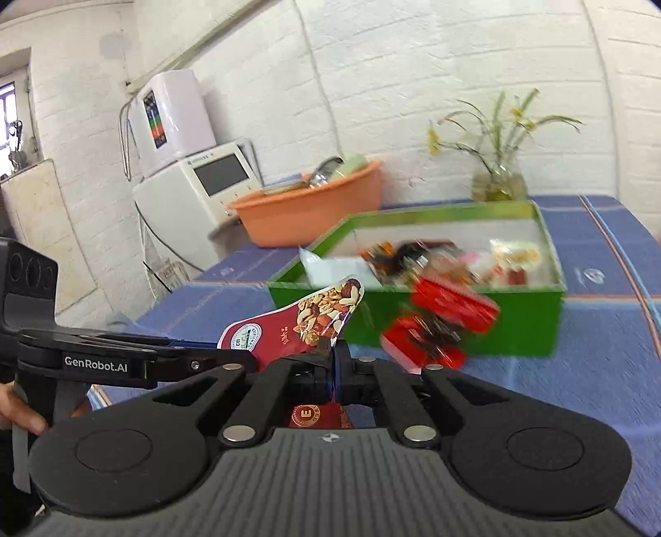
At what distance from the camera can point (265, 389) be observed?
0.078m

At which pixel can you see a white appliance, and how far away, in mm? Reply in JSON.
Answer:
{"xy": [194, 190], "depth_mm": 735}

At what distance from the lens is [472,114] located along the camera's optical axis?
0.539 metres

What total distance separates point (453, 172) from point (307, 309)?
58.1cm

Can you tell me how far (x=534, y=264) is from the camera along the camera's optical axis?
27.3 cm

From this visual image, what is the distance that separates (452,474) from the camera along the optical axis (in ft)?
0.135

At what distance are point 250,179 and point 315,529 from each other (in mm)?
929

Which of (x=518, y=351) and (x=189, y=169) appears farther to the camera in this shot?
(x=189, y=169)

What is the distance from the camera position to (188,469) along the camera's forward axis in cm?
4.1

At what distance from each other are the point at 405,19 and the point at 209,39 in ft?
2.047

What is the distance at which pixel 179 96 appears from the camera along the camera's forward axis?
2.314 ft

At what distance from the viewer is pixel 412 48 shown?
523 mm

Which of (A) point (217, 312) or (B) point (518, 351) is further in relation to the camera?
(A) point (217, 312)

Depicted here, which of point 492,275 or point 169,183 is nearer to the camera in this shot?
point 492,275

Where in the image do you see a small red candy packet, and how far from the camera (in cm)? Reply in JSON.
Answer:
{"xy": [438, 322], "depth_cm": 22.3}

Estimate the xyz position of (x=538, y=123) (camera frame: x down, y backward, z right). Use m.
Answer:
(-0.242, -0.388, 0.346)

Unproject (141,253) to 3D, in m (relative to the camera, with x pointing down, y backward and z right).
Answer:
(-0.057, -1.040, -0.745)

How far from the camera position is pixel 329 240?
422mm

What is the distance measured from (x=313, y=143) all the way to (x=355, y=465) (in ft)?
2.665
